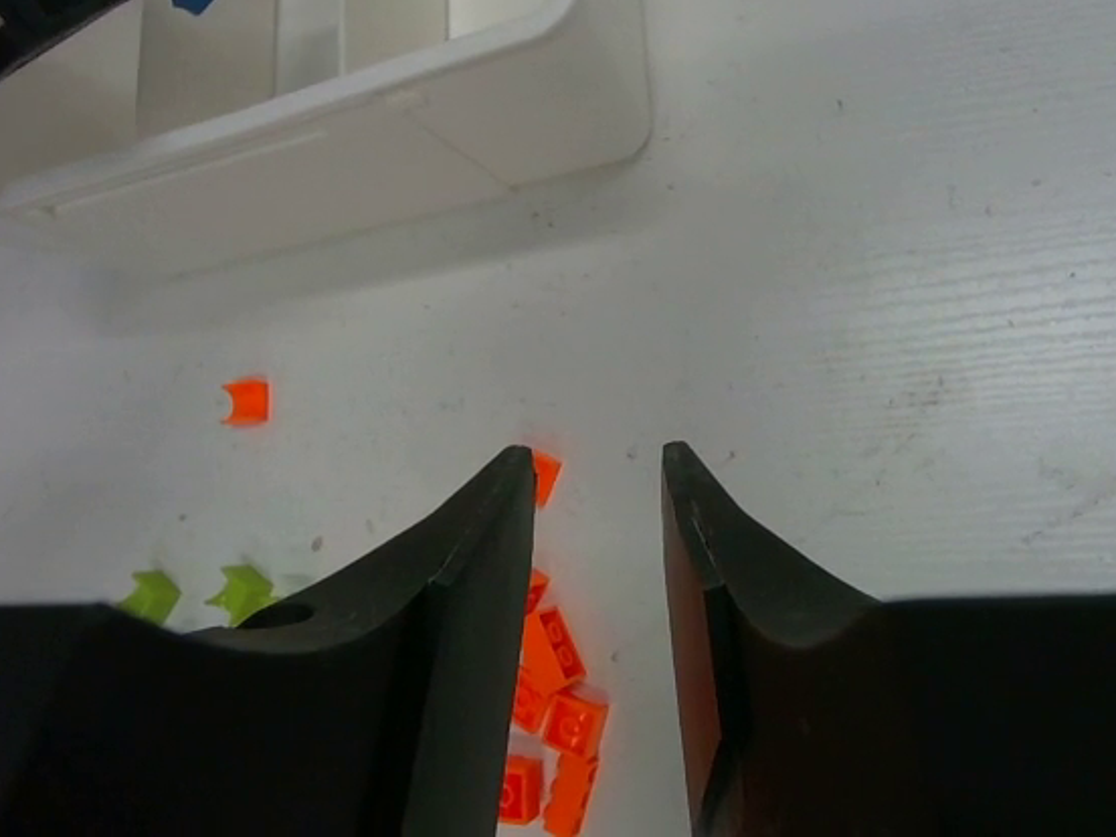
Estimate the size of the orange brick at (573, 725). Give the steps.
Actual span ≈ 1.7 cm
Endpoints: (566, 753), (581, 698)
Apparent span = sqrt((581 - 566)^2 + (753 - 698)^2) = 57 px
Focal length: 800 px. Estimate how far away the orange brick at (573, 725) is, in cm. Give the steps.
Distance = focal length * actual span / apparent span = 800 * 1.7 / 57 = 23.9 cm
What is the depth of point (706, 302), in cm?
26.0
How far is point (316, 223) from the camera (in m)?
0.30
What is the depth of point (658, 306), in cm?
26.5
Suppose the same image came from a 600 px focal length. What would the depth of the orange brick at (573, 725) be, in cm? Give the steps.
Distance = focal length * actual span / apparent span = 600 * 1.7 / 57 = 17.9 cm
